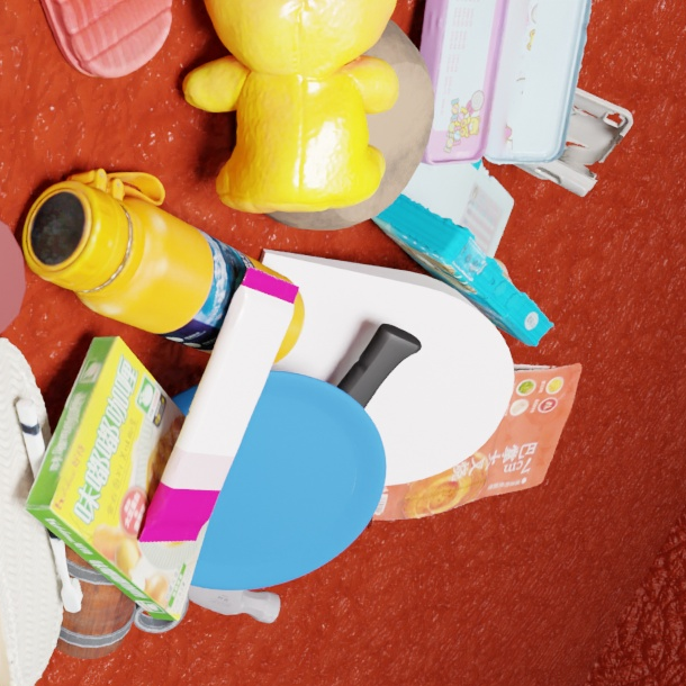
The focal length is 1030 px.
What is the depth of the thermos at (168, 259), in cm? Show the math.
Opposite edges: (45, 188), (222, 325)
True size across the line of sight ≈ 15.0 cm
Size in pixels = √((222 - 45)² + (325 - 188)²) = 224 px
Distance = focal length · true size / size in pixels = 1030 · 15.0 / 224 = 69.0 cm
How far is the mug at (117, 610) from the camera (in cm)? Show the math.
Opposite edges: (61, 622), (177, 621)
True size across the line of sight ≈ 9.0 cm
Size in pixels = √((177 - 61)² + (622 - 621)²) = 116 px
Distance = focal length · true size / size in pixels = 1030 · 9.0 / 116 = 79.9 cm
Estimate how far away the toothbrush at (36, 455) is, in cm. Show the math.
Opposite edges: (25, 396), (77, 612)
True size across the line of sight ≈ 14.8 cm
Size in pixels = √((77 - 25)² + (612 - 396)²) = 222 px
Distance = focal length · true size / size in pixels = 1030 · 14.8 / 222 = 68.7 cm
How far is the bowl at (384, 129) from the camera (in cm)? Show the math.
Opposite edges: (403, 30), (286, 225)
True size across the line of sight ≈ 16.3 cm
Size in pixels = √((403 - 286)² + (225 - 30)²) = 227 px
Distance = focal length · true size / size in pixels = 1030 · 16.3 / 227 = 74.0 cm
